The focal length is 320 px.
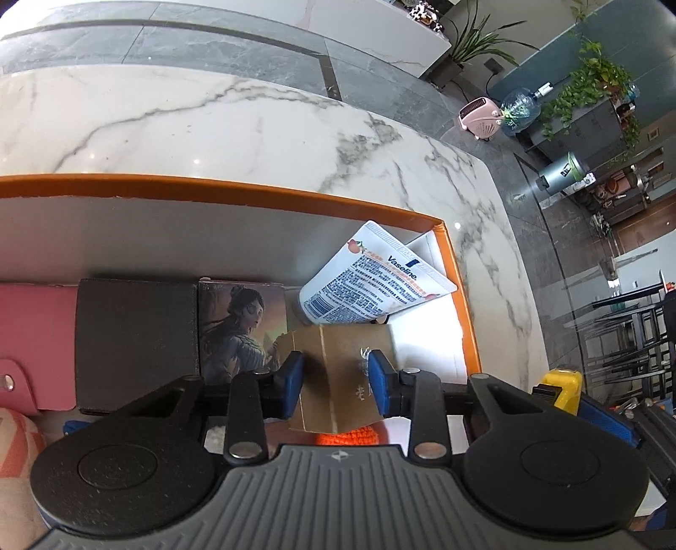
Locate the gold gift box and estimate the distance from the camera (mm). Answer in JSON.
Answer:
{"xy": [342, 372], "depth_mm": 143}

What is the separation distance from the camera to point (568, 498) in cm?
3.6

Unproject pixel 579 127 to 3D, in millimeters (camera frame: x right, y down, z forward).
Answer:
(2003, -1288, 1804)

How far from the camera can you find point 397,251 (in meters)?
0.15

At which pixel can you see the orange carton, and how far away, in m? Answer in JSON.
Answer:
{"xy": [254, 197], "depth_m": 0.111}

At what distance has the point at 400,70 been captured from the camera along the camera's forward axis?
1.43 meters

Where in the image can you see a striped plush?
(17,444)

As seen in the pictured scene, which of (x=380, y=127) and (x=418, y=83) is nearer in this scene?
(x=380, y=127)

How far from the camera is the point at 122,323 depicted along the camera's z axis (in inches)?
5.32

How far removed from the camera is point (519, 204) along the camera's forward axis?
162.9cm

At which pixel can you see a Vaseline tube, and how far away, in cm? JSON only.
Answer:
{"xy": [372, 279], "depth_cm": 16.5}

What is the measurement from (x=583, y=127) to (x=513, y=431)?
9.762 feet

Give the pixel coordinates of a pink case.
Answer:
(34,339)

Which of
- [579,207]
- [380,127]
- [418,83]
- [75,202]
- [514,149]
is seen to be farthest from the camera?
[579,207]

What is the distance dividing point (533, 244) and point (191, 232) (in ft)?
6.12

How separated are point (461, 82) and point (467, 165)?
1.92 m

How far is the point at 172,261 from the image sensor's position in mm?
145

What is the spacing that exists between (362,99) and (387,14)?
54.8cm

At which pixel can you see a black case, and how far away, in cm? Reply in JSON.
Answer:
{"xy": [135, 343], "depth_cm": 13.6}

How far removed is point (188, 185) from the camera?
95 mm

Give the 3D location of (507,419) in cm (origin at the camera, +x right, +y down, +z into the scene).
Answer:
(4.2, 3.4, 6.5)

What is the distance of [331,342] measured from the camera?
0.15 meters

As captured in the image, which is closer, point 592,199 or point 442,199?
point 442,199
